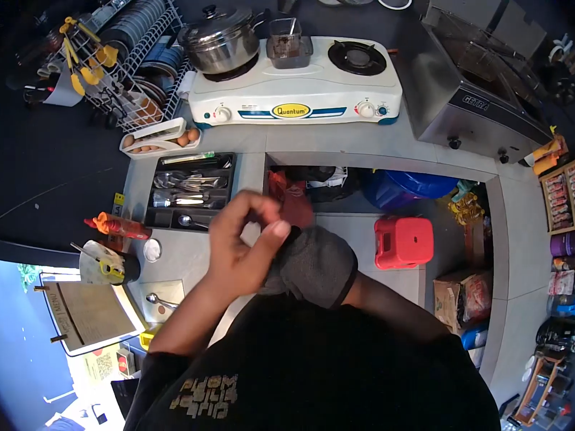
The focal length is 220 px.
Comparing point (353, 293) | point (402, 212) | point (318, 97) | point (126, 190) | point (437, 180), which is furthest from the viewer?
point (402, 212)

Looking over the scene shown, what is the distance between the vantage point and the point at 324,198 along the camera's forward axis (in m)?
1.42

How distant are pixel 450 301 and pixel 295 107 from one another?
128.2cm

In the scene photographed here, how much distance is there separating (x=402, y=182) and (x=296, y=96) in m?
0.61

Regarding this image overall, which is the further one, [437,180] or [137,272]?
[437,180]

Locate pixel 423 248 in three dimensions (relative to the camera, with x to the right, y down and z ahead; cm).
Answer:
(81.3, 18.8, 112.8)

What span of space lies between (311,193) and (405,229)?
620 mm

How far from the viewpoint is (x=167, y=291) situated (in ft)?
1.99

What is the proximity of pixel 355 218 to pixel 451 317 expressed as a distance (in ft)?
3.15

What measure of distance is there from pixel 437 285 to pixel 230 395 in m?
1.45

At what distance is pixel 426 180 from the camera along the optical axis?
85.3 centimetres

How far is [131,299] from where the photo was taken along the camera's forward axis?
1.959ft

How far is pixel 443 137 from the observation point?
0.60 meters

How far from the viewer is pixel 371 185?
1308 mm

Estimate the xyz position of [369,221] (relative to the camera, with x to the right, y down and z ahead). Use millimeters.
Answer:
(587, 42, 1519)

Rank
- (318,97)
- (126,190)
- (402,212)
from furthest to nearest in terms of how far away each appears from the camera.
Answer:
(402,212)
(126,190)
(318,97)

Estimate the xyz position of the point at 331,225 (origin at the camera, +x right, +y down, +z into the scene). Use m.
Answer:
(0.305, 0.070, 1.515)

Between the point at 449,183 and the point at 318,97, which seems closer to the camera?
the point at 318,97

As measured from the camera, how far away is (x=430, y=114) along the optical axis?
555 mm

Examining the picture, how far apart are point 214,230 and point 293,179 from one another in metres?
0.84

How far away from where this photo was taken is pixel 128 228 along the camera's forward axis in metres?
0.55

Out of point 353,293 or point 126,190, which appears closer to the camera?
point 353,293

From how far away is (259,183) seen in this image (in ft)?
2.17
